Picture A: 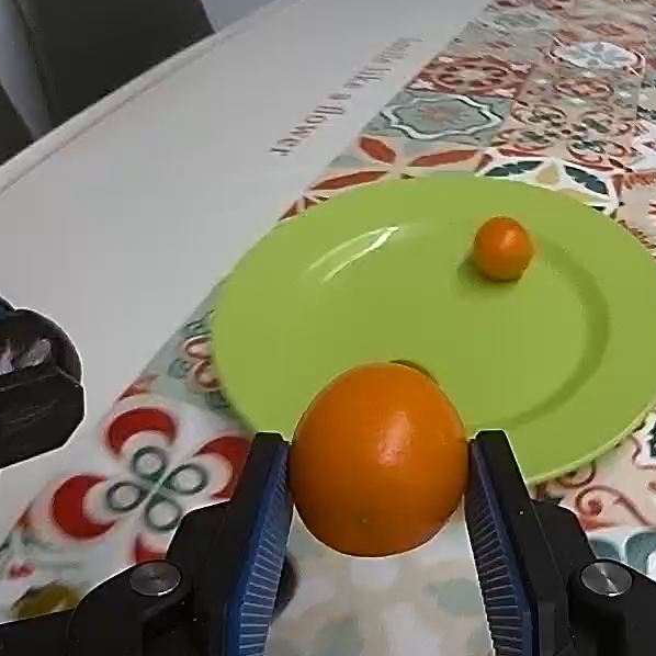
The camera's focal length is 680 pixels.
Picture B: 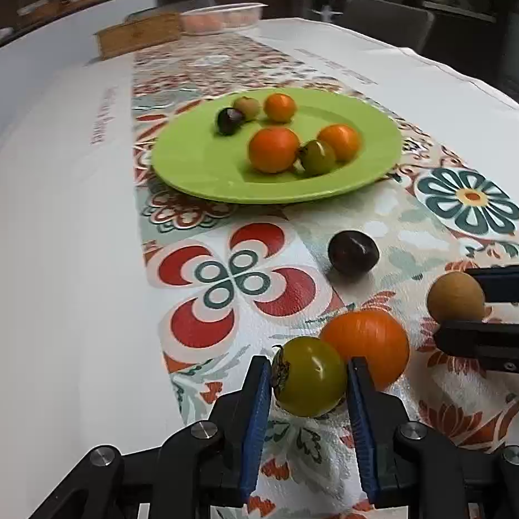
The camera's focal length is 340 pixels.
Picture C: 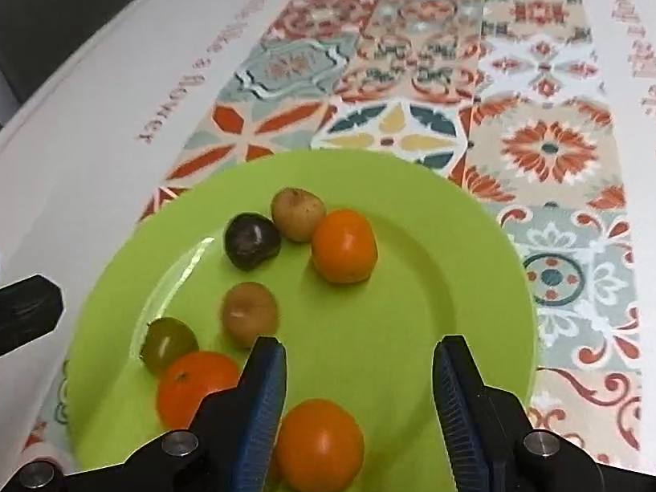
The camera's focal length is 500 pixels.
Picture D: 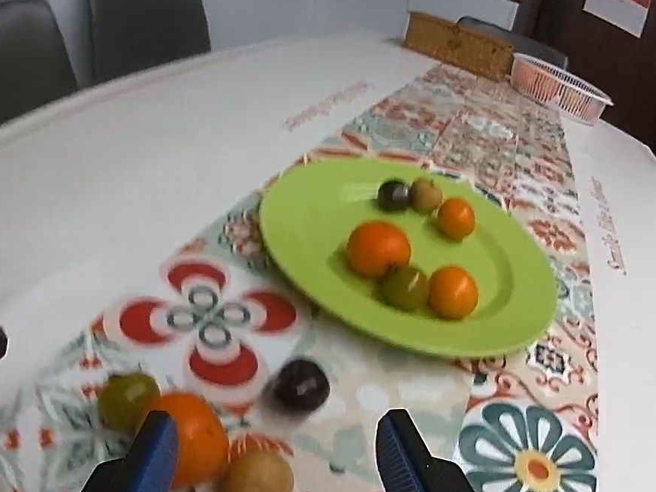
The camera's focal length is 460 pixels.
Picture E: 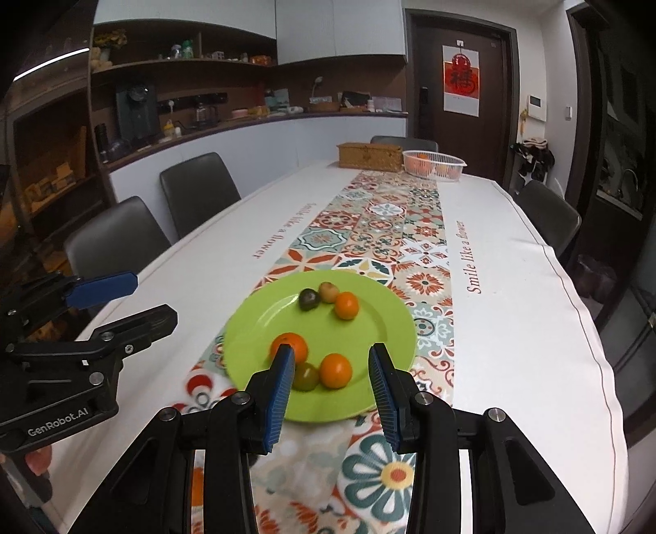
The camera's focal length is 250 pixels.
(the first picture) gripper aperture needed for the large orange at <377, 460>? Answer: 3.0 cm
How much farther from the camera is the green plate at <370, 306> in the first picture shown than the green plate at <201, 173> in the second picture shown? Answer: 9.2 cm
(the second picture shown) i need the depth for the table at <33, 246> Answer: 21.6 cm
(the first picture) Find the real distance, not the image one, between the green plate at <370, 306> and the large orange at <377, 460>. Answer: 23.2 cm
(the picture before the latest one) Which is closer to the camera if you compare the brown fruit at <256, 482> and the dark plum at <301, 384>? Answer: the brown fruit
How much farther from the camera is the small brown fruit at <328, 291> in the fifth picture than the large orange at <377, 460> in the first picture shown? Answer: 21.3 cm
